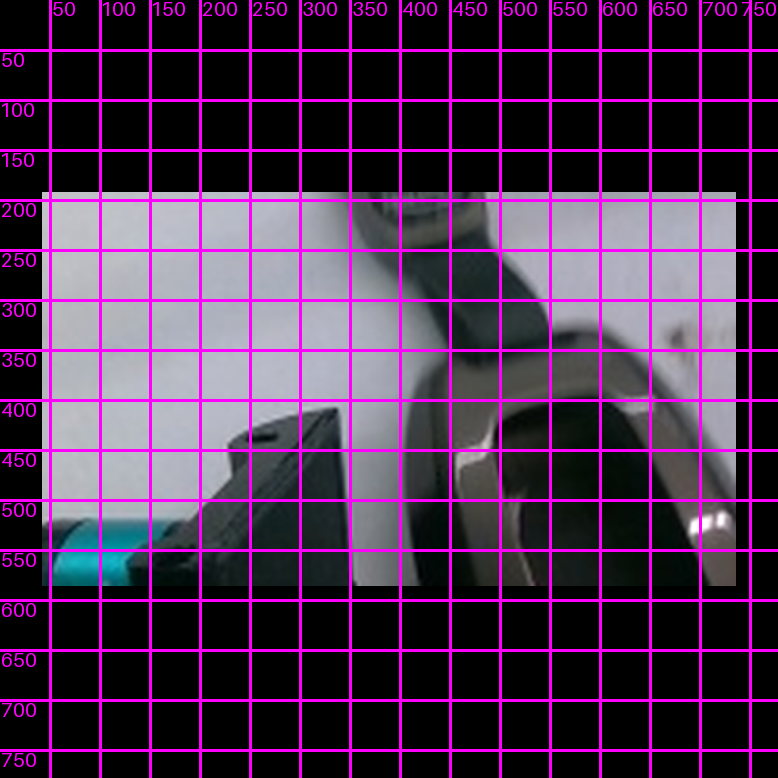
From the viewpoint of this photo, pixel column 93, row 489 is 12.1 centimeters away.
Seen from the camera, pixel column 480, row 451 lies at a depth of 9.9 centimeters.
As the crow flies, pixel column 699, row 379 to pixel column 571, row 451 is 3.3 centimeters.
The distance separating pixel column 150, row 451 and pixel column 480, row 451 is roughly 5.0 centimeters.
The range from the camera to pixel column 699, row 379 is 12.1 centimeters.
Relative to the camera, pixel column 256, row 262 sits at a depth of 14.1 centimeters.
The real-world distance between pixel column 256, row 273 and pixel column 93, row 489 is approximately 4.2 centimeters.
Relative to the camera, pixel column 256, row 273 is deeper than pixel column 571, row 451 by 3.8 centimeters.
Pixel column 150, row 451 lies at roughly 12.3 centimeters from the camera.
